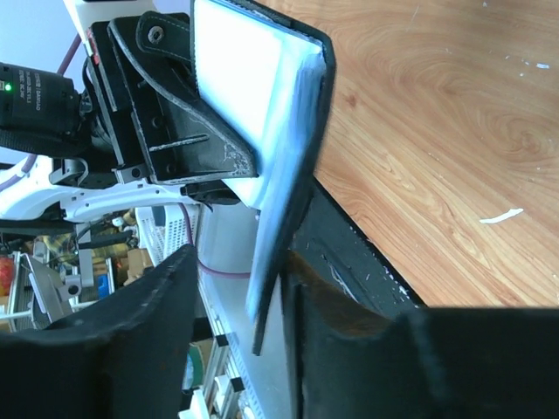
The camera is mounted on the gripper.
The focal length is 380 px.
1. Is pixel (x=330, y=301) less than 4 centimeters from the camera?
no
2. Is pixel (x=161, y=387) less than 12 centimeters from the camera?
yes
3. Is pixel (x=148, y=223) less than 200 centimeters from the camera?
yes
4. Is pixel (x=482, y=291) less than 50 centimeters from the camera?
yes
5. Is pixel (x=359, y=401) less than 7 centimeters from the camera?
yes
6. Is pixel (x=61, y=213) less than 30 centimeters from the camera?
no
